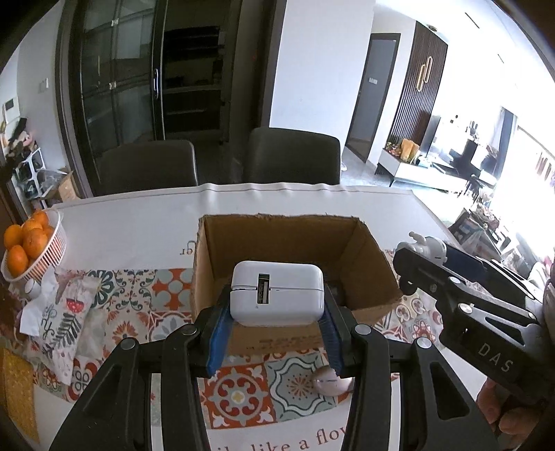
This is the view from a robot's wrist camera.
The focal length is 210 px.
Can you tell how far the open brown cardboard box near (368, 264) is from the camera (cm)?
roughly 29.1 centimeters
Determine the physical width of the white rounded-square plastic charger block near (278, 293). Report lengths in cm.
roughly 3.0 centimeters
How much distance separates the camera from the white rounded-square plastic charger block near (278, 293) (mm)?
roughly 91 millimeters
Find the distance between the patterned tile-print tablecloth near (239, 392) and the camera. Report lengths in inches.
roughly 9.6 inches
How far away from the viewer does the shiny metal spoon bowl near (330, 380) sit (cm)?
roughly 24.7 centimeters
